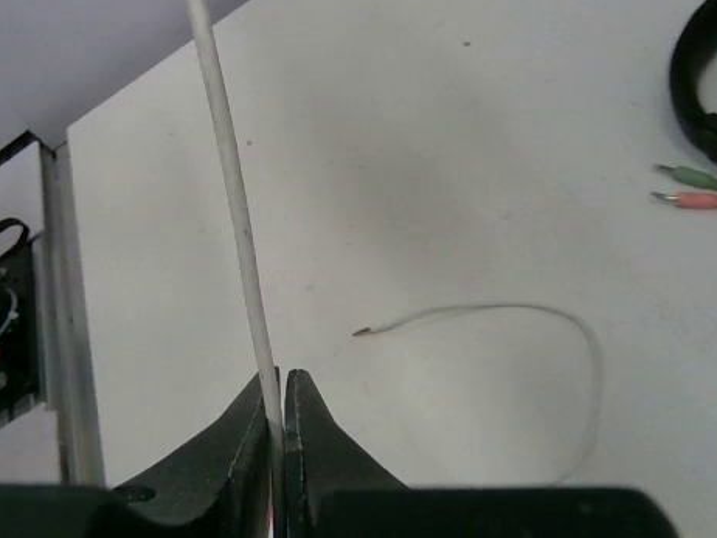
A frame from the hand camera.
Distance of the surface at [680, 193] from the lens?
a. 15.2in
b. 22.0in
a
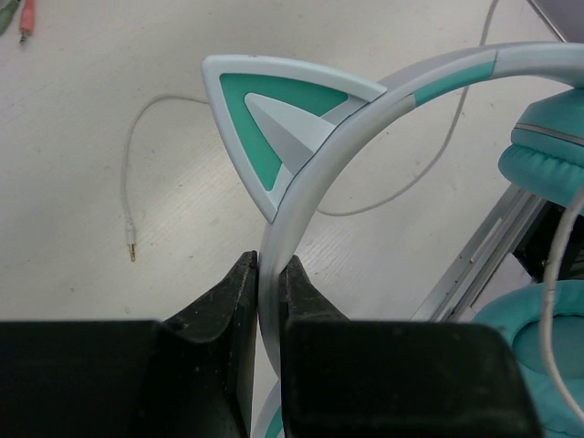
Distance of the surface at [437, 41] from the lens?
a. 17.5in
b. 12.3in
a
